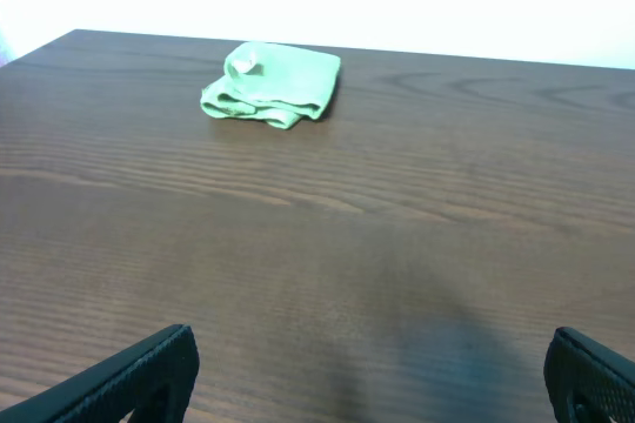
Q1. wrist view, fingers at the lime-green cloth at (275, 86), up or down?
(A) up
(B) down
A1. (A)

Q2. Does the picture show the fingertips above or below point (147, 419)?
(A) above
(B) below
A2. (A)

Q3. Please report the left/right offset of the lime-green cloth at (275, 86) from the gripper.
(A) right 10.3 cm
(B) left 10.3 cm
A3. (B)

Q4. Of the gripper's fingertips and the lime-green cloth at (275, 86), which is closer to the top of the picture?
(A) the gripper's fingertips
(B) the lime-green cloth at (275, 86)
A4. (B)

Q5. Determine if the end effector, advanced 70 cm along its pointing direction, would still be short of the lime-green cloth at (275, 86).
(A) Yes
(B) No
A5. (B)

